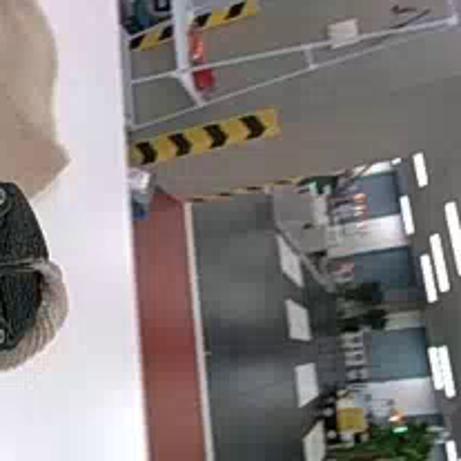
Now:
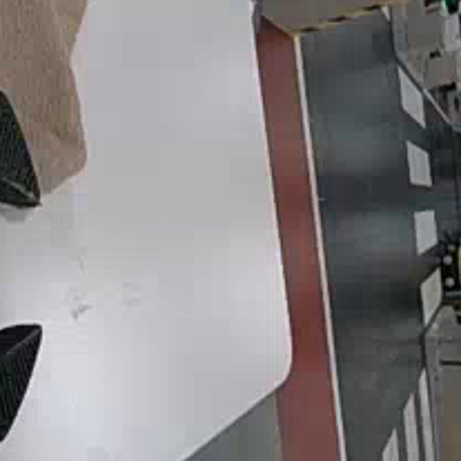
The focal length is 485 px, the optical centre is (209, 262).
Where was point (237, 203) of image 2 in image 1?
[103, 392]
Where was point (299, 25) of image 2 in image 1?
[191, 196]
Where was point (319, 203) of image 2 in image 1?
[205, 355]
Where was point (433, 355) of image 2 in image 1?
out of view
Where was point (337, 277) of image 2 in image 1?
[221, 433]
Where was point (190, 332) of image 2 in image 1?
out of view
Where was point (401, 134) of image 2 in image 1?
[282, 292]
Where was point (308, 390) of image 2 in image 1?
out of view
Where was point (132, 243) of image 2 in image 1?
out of view
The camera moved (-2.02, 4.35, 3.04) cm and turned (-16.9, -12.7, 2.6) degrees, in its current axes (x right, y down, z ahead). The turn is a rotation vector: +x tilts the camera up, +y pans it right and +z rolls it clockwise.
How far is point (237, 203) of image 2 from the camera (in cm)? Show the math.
Same point in image 1: (103, 392)
Lens distortion: small
Without the rotation = (103, 392) rotated by (16.9, 12.7, -2.6) degrees = (217, 246)
Shift in y = 246 - 203 = 43 px
Pixels from centre = 246 - 262 = -16 px
Depth = (focal length * move down - pixels from centre * move ahead) / shift = (485 * 4.35 - (-16) * 3.04) / 43 = (2109.75 - (-48.64)) / 43 = 2158.39 / 43 = 50.2 cm
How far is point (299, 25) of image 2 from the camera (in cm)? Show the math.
Same point in image 1: (191, 196)
Lens distortion: small
Without the rotation = (191, 196) rotated by (16.9, 12.7, -2.6) degrees = (297, 35)
Shift in y = 35 - 25 = 10 px
Pixels from centre = 35 - 262 = -227 px
Depth = (focal length * move down - pixels from centre * move ahead) / shift = (485 * 4.35 - (-227) * 3.04) / 10 = (2109.75 - (-690.08)) / 10 = 2799.83 / 10 = 280.0 cm
